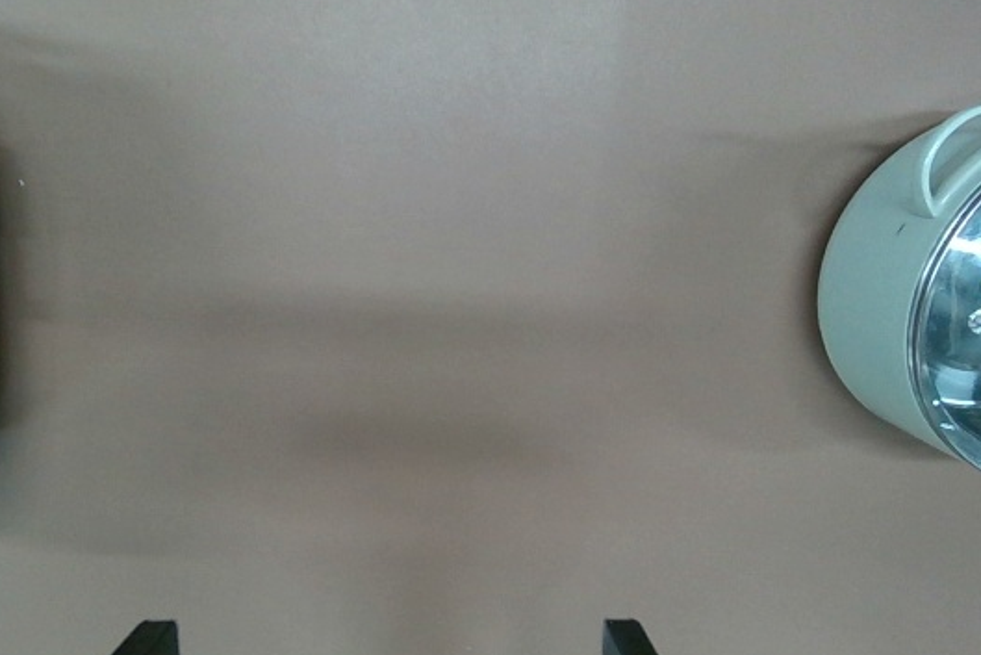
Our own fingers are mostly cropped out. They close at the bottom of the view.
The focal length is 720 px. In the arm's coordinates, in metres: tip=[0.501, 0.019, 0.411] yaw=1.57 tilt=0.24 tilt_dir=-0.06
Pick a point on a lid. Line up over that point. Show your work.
Lid: at (970, 310)
Going straight down, the gripper lands at: (431, 274)
Gap right in the image ≈ 0.333 m
Gap up in the image ≈ -0.004 m
Image right, in the arm's axes = (cos(yaw), sin(yaw)) = (cos(1.57), sin(1.57)) = (0.001, 1.000)
Image up, in the arm's axes = (-sin(yaw), cos(yaw)) = (-1.000, 0.001)
Move = gap right × image right + gap up × image up = 0.333 × (0.001, 1.000) + (-0.004) × (-1.000, 0.001) = (0.004, 0.333) m
Goal = tip + move = (0.501, 0.019) + (0.004, 0.333) = (0.505, 0.352) m
Length of the move = √(0.004² + 0.333²) = 0.333 m
Lined up to begin with (within 0.02 m)? 0.333 ≥ 0.02, so no
